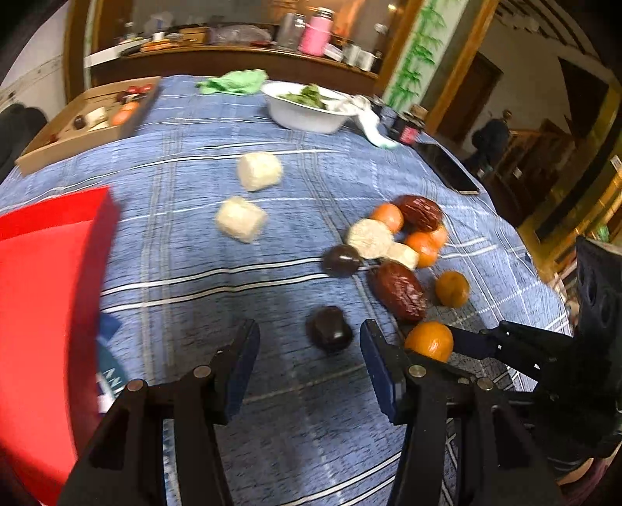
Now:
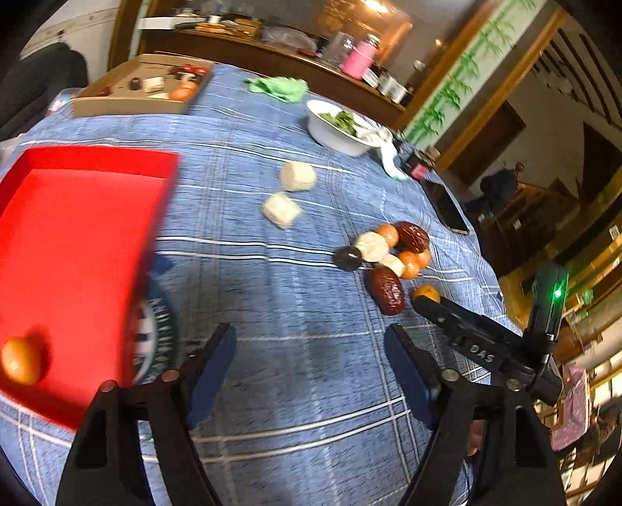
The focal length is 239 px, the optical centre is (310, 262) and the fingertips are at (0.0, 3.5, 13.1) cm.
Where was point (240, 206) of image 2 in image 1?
[191, 226]
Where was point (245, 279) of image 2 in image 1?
[206, 325]
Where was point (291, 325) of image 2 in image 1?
[275, 376]
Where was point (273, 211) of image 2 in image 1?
[228, 223]
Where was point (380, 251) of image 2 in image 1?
[382, 242]
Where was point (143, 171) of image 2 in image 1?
[78, 216]
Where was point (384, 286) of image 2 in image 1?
[396, 289]
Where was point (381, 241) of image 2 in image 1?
[381, 229]
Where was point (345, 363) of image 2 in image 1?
[359, 407]
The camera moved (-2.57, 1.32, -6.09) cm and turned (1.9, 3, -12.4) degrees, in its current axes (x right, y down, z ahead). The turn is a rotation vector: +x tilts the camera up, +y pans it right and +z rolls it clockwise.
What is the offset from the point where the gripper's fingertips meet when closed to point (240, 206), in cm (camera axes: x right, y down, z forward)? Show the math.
In image 1: (191, 226)
Lens distortion: too large to triangulate
Depth: about 23.0 cm
Right of the camera: about -7.0 cm
Down from the camera: about -5.6 cm
Offset = (right, down, depth) - fingertips = (-7.0, -5.6, 23.0) - (0.0, 3.5, 13.1) = (-7.0, -9.1, 9.9) cm
Would closing now pinch that exact spot? no
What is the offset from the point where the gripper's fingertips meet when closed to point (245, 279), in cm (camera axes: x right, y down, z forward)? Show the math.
In image 1: (206, 325)
Lens distortion: too large to triangulate
Depth: about 19.0 cm
Right of the camera = (x - centre x) * depth / focal length = (245 - 310) * 19.0 / 239 = -5.2 cm
Down from the camera = (y - centre y) * depth / focal length = (279 - 262) * 19.0 / 239 = 1.4 cm
Offset = (right, down, depth) - fingertips = (-5.2, 1.4, 19.0) - (0.0, 3.5, 13.1) = (-5.2, -2.1, 5.9) cm
Would closing now pinch that exact spot? no
